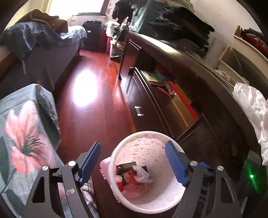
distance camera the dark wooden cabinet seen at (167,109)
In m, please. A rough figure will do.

0.49 metres.

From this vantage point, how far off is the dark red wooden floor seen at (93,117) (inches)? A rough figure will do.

31 inches.

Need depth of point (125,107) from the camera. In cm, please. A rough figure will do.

95 centimetres.

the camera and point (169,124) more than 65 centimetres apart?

No.

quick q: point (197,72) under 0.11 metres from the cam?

No.

